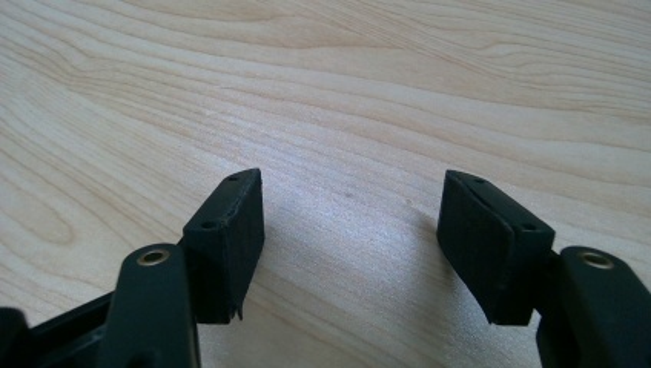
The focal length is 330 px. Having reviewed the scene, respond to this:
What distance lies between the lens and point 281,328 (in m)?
0.095

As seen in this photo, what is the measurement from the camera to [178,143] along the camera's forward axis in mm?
125

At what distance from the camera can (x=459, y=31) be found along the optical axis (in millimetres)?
157

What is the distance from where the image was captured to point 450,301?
98 millimetres

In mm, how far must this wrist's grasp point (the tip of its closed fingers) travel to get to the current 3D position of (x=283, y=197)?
24

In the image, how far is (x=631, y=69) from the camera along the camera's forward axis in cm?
14.5

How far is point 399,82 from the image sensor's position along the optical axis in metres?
0.141

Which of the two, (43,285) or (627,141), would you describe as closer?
(43,285)

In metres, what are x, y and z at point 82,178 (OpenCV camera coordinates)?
(-0.086, -0.002, 0.118)

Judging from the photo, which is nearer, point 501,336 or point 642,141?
point 501,336

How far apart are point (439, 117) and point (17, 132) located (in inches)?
6.47

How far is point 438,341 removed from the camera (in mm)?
93

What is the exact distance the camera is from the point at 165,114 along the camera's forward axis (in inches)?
5.21

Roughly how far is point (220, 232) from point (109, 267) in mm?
62

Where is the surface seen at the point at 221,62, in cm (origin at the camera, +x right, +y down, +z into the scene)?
(-4.5, -5.4, 14.7)

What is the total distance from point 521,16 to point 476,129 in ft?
0.263

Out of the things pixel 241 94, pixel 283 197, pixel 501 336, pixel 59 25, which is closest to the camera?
pixel 501 336

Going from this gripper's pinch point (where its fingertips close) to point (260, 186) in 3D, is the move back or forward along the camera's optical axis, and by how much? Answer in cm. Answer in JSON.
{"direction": "back", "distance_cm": 2.2}

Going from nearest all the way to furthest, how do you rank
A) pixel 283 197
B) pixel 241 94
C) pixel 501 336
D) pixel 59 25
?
pixel 501 336
pixel 283 197
pixel 241 94
pixel 59 25

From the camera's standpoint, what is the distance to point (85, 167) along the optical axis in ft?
0.394

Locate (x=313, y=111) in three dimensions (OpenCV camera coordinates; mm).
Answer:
(-4, -30, 133)

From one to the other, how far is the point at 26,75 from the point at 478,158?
7.45 inches

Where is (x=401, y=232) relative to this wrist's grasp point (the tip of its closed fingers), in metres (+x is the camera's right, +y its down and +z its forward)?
(0.016, 0.007, -0.004)

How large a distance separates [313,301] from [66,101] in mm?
128

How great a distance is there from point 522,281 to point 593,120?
4.04 inches

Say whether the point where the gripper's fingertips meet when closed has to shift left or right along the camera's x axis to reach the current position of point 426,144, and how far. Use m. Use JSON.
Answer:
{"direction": "right", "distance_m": 0.029}

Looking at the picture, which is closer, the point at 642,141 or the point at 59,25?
the point at 642,141
